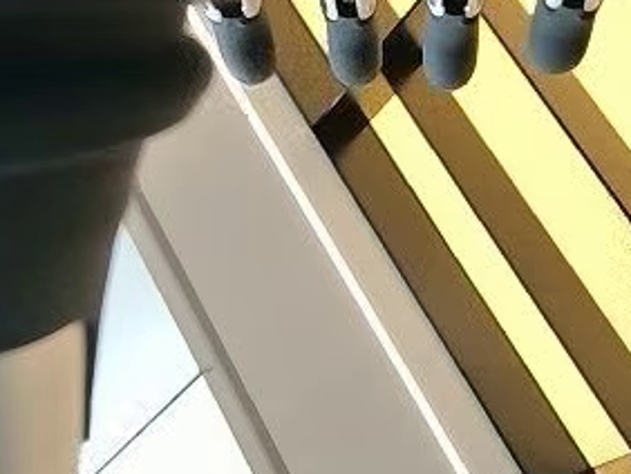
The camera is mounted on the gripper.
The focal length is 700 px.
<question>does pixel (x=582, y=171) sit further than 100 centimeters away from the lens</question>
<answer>no</answer>
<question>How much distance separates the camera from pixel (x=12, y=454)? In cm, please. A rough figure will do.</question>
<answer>7 centimeters</answer>
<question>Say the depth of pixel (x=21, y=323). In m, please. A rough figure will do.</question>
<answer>0.07 meters</answer>
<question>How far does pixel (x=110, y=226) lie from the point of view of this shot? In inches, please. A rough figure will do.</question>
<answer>3 inches</answer>
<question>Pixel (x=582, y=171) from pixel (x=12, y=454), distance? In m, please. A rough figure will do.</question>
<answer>0.86 meters</answer>
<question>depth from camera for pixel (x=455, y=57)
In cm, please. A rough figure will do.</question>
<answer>17 centimeters</answer>
